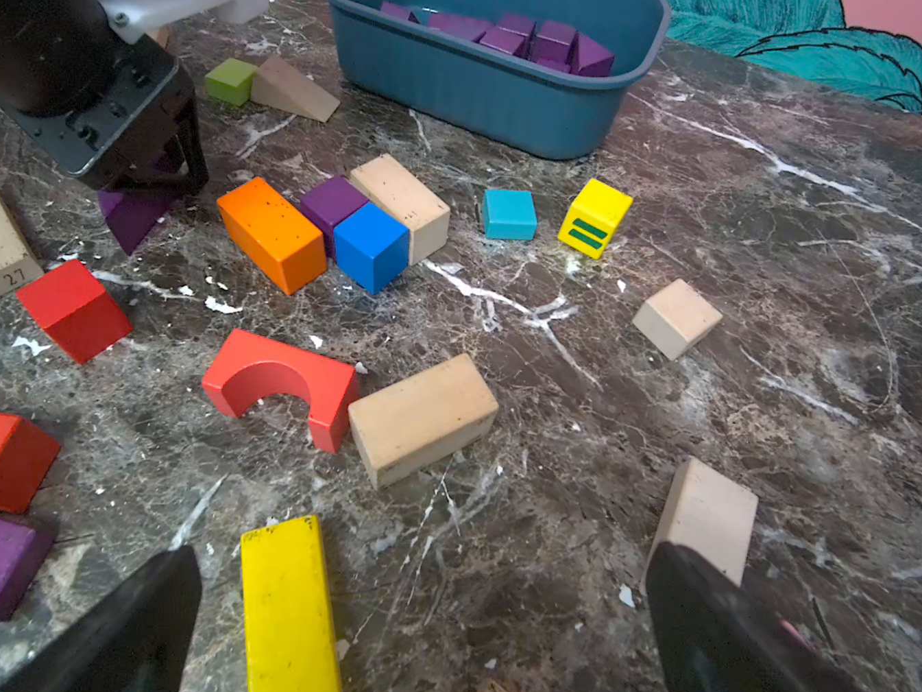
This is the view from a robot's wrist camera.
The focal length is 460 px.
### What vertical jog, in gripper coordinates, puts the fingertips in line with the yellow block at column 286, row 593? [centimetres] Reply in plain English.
The up/down move of the end effector in its own frame that lines it up with the yellow block at column 286, row 593 is 7.4 centimetres down.

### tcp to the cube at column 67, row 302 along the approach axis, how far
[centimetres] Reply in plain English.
In the pointing direction, the distance still to close between the jaws and the cube at column 67, row 302 is 13.1 centimetres.

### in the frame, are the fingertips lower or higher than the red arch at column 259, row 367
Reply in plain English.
The fingertips are lower in the frame.

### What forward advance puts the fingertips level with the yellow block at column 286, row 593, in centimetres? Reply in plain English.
The axial distance from the jaws to the yellow block at column 286, row 593 is 4.6 centimetres.

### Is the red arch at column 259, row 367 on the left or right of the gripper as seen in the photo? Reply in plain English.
Measured against the claw, the red arch at column 259, row 367 lies left.

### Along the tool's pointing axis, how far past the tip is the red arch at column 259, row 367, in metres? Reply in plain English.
The remaining forward travel before the fingers are even with the red arch at column 259, row 367 is 0.111 metres.

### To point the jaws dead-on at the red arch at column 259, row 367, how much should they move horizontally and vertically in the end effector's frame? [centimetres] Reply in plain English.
The in-plane displacement from the gripper axis to the red arch at column 259, row 367 amounts to 7.1 centimetres to the left and 2.4 centimetres down.

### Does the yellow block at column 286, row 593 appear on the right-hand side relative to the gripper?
no

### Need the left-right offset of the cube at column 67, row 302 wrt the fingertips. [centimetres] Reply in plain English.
To line the gripper up with the cube at column 67, row 302, it needs to move 16.5 centimetres to the left.

